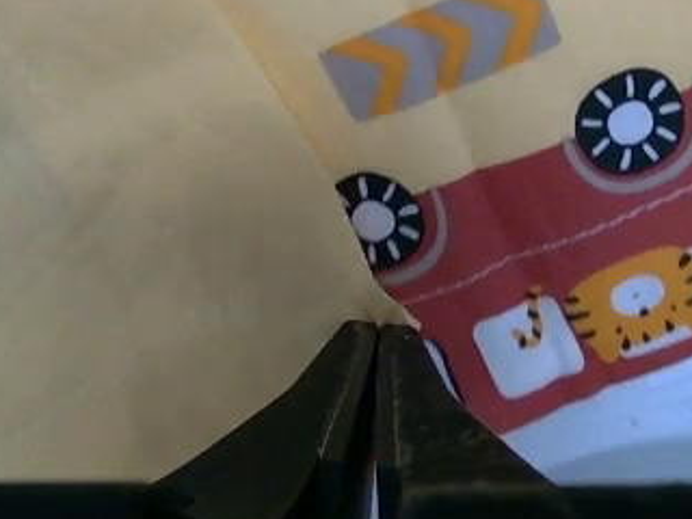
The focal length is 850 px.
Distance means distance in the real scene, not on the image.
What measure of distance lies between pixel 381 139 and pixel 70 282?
6.2 cm

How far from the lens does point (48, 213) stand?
0.152 m

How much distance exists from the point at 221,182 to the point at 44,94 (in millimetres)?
33

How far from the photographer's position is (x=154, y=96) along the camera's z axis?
0.144 meters

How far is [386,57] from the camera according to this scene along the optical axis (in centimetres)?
14.0

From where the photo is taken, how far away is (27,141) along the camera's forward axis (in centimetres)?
14.8

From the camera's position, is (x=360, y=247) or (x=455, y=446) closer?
(x=455, y=446)

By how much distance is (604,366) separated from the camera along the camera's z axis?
0.155 meters

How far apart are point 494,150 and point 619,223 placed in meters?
0.026

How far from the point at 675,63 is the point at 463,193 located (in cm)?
4.1

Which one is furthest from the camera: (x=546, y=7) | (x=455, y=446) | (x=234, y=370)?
(x=234, y=370)

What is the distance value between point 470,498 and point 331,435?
2.43 inches

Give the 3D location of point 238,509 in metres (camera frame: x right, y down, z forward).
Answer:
(-0.009, 0.021, 0.071)

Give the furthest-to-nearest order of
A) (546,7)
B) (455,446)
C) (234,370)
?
(234,370) > (546,7) > (455,446)

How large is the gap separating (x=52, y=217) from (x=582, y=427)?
0.343 feet

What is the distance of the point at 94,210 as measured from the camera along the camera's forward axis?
15.1cm

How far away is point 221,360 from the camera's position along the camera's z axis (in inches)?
6.27

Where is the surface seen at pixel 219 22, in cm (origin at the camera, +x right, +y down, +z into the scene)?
(-2.1, -3.9, 14.0)

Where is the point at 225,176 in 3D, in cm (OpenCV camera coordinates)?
(-2.0, -1.4, 14.7)

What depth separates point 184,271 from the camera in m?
0.154

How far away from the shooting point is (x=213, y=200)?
14.9 cm

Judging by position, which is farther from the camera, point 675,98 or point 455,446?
point 675,98
